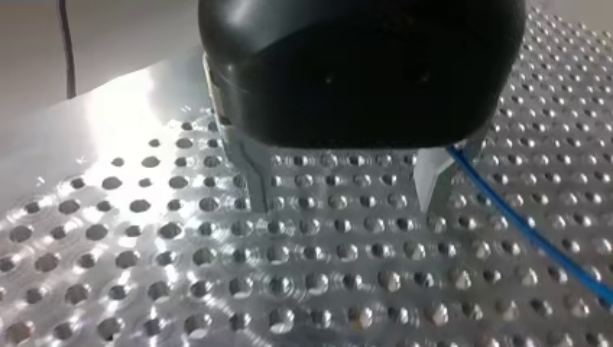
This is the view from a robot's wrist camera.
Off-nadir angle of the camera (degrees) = 48
